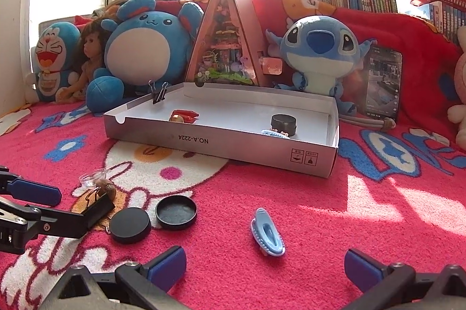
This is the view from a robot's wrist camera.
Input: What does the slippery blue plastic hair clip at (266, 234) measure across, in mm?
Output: I'd put it at 17 millimetres.
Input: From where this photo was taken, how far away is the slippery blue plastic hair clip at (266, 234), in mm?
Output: Its depth is about 173 millimetres.
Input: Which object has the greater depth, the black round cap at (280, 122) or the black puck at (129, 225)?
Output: The black round cap is more distant.
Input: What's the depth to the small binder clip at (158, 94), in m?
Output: The depth is 0.386 metres.
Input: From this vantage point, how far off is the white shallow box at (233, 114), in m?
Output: Depth: 0.392 metres.
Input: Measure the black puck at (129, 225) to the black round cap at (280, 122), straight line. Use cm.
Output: My estimate is 22.6 centimetres.
